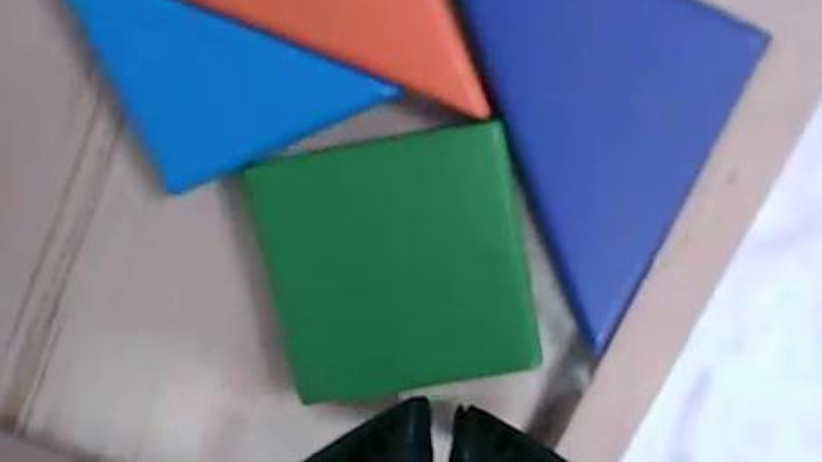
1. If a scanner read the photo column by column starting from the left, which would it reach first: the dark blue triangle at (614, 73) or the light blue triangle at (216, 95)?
The light blue triangle
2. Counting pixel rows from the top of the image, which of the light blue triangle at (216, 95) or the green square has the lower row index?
The light blue triangle
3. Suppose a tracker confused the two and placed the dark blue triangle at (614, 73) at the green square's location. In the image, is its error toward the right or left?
Left
